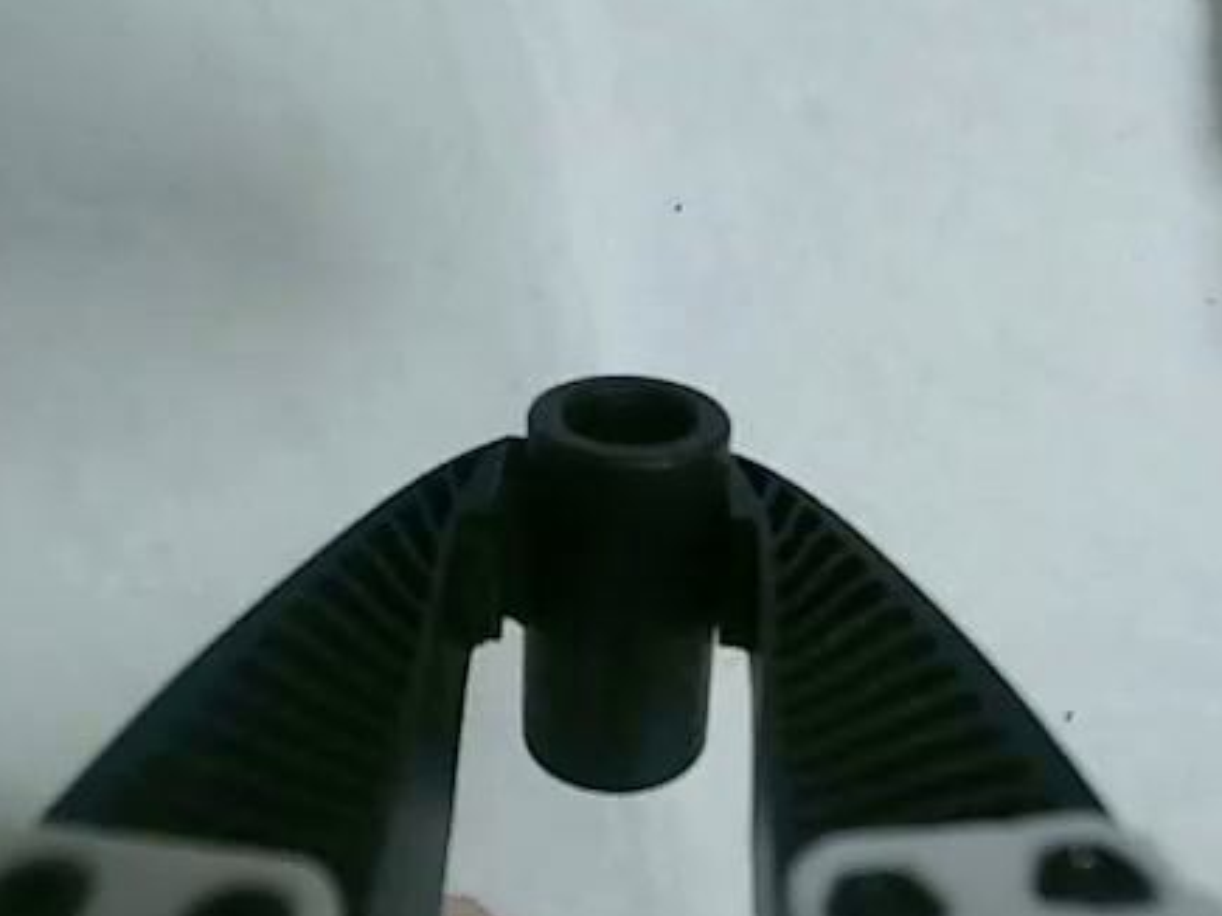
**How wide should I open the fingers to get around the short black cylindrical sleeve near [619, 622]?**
Around 1.9 centimetres across.

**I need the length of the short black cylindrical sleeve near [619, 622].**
Estimated 4.4 centimetres.

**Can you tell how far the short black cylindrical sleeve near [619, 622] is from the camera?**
12.8 centimetres from the camera.

